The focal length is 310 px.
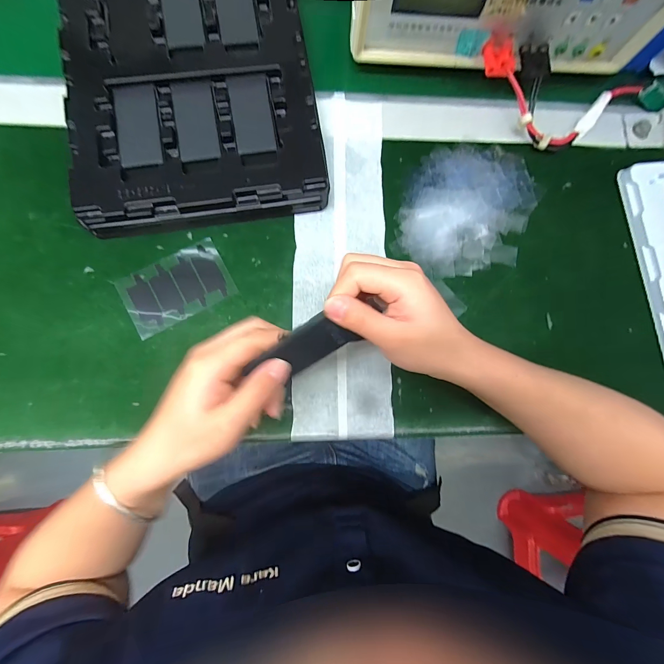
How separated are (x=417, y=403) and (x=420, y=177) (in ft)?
0.739

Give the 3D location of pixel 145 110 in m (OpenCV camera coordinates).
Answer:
(-0.170, -0.201, 0.286)

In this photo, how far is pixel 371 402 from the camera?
0.958ft

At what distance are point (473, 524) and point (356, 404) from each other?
1136mm

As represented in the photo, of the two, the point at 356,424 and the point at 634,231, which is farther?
the point at 634,231

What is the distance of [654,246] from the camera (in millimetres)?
321

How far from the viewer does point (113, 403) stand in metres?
0.275

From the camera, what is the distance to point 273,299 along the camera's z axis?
29.7cm

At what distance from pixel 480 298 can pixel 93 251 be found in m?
0.374

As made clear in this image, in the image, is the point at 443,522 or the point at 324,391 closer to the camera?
the point at 324,391

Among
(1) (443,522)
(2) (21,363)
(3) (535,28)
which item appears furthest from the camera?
(1) (443,522)

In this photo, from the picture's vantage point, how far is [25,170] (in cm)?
29.7

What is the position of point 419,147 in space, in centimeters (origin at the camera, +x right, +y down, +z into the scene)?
(9.1, -19.1, 32.7)

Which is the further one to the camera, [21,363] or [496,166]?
[496,166]

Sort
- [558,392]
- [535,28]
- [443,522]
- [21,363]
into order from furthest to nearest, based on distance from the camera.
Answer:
[443,522], [535,28], [21,363], [558,392]

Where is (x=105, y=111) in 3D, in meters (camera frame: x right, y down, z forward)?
(-0.203, -0.197, 0.281)

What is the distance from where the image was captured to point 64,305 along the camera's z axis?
0.937 feet

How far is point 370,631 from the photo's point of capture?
23.9 cm

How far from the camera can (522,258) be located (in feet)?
1.052

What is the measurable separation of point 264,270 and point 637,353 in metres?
0.381

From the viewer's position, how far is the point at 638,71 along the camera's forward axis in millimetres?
346

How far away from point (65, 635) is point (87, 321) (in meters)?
0.225

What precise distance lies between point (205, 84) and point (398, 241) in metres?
0.234
